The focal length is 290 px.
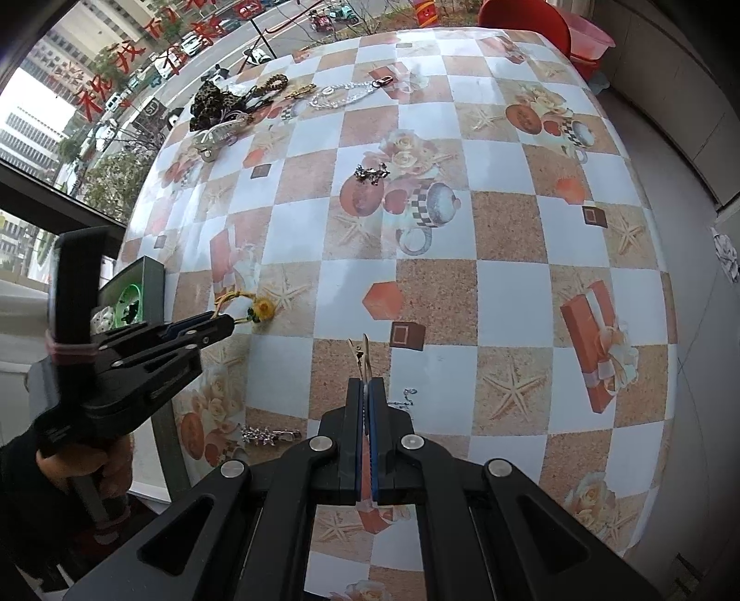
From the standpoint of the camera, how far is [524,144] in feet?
0.69

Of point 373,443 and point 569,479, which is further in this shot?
point 569,479

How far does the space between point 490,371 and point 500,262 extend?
0.08 metres

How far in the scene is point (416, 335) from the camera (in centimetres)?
20.8

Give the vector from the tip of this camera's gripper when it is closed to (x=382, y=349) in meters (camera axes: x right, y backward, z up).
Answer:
(0.014, -0.083, 0.011)

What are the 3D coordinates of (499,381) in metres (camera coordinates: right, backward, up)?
(0.099, -0.185, -0.047)

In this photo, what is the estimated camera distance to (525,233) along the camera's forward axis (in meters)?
0.20

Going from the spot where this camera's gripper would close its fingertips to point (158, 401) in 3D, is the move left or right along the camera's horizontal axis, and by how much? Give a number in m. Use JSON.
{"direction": "left", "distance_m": 0.111}

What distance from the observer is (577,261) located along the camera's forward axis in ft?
0.59

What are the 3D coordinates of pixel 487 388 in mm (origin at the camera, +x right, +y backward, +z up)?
(90, -186, -53)

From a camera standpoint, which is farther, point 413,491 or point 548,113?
point 548,113

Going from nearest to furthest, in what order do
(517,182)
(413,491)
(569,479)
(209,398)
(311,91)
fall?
(413,491) → (569,479) → (517,182) → (209,398) → (311,91)

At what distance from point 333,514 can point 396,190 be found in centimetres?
28.5

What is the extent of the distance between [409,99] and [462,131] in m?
0.08

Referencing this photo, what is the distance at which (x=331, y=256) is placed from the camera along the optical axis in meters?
0.24

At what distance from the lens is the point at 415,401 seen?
0.20 metres

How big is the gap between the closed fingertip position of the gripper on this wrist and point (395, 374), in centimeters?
8.1

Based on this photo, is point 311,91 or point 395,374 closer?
point 395,374

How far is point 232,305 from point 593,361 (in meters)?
0.32

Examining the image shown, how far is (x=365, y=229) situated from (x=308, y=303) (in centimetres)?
7.9

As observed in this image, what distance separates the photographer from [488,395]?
185 mm

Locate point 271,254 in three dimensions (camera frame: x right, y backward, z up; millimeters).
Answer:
(-86, -255, 58)

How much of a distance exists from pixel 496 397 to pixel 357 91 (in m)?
0.37

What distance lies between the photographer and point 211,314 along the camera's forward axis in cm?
22.0

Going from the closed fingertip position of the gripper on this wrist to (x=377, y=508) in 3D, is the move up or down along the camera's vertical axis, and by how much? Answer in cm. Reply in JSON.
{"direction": "down", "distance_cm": 11.7}

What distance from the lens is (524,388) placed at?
17.9 cm

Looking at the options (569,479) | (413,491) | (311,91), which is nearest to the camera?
(413,491)
